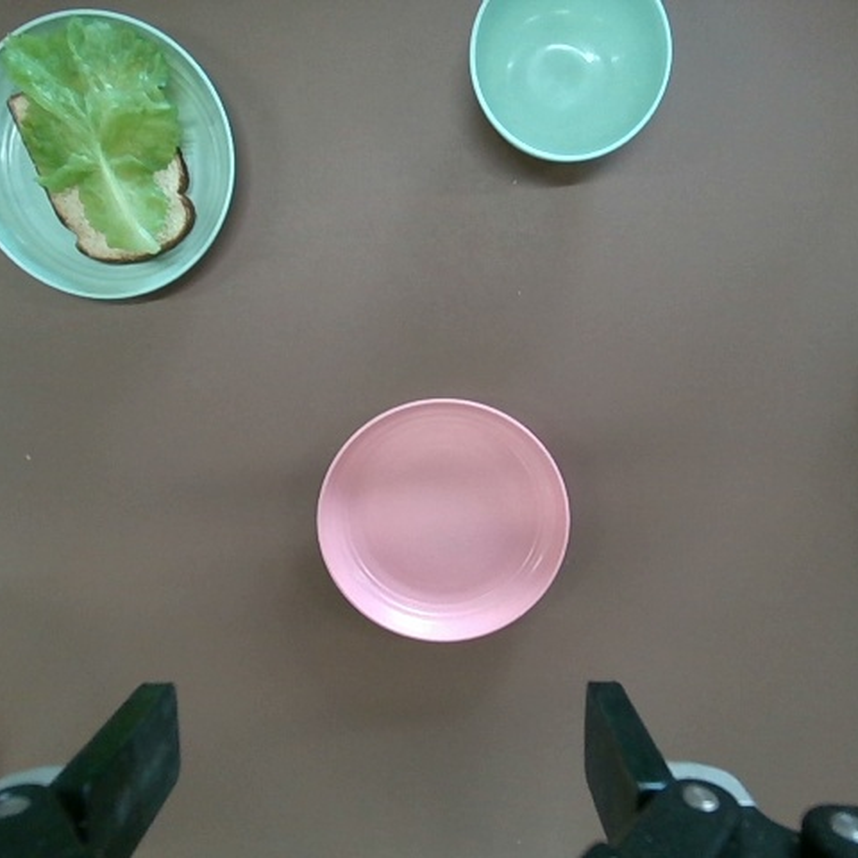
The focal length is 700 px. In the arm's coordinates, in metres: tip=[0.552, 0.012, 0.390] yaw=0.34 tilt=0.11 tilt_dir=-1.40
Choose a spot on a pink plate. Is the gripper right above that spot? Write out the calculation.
Pink plate: at (444, 501)
Spot straight below the gripper: (423, 418)
Gap right in the image: about 0.015 m
Gap up in the image: about -0.070 m
Image right, in the arm's axes = (cos(yaw), sin(yaw)) = (cos(0.34), sin(0.34)) = (0.943, 0.333)
Image up, in the arm's axes = (-sin(yaw), cos(yaw)) = (-0.333, 0.943)
Move = gap right * image right + gap up * image up = 0.015 * (0.943, 0.333) + (-0.070) * (-0.333, 0.943) = (0.037, -0.061) m
Target = tip + move = (0.552, 0.012) + (0.037, -0.061) = (0.589, -0.049) m
Distance to move = sqrt(0.037^2 + (-0.061)^2) = 0.071 m
Lined up (within 0.02 m)? 0.071 >= 0.02, so no
